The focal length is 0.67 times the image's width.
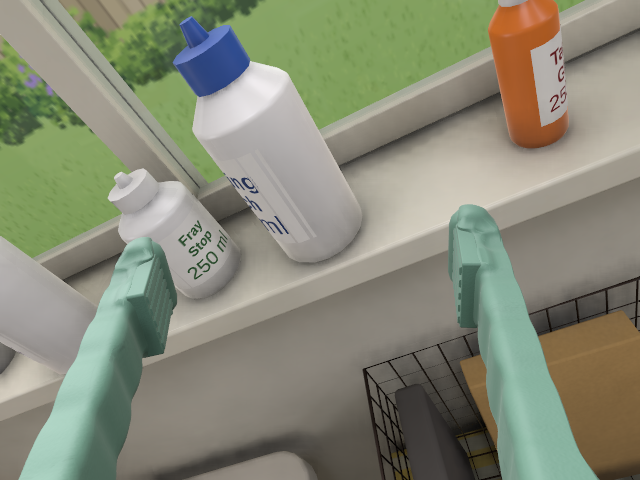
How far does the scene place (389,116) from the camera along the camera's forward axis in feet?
1.371

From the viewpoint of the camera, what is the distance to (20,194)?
1.249 meters

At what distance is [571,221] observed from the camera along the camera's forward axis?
0.461m

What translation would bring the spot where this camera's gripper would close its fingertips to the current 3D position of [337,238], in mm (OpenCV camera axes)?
(19, -8, 180)

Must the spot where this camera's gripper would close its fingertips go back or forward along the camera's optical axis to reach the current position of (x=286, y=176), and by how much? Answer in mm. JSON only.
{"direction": "forward", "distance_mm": 133}

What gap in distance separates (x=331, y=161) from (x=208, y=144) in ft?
0.313

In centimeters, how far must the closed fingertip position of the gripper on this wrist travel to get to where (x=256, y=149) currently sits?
13.9

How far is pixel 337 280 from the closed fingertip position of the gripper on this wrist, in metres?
0.194

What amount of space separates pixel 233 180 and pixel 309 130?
6.7cm

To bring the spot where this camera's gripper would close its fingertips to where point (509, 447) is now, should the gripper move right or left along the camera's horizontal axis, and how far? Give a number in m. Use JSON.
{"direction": "right", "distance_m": 0.042}

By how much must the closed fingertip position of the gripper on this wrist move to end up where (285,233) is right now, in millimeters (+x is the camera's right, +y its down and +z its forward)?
(-23, -12, 172)

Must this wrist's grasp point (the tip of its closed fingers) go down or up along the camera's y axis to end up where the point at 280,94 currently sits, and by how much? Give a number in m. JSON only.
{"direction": "up", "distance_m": 0.103}

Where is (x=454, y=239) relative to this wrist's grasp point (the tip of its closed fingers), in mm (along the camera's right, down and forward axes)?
(54, -7, -19)

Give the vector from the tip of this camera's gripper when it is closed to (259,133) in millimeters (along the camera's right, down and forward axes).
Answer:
(-35, -77, 109)

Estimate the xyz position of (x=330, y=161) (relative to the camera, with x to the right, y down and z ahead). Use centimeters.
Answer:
(0.8, -6.1, 33.7)

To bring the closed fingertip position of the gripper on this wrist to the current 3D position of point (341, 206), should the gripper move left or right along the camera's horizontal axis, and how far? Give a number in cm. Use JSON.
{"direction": "right", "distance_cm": 2.2}

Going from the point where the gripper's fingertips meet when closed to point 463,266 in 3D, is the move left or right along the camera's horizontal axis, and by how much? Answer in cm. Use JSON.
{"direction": "right", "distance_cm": 5.0}

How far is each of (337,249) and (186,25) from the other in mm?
195

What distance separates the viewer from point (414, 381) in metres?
0.658

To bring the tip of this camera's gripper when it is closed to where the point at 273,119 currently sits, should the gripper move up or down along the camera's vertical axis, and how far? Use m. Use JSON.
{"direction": "up", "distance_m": 0.087}
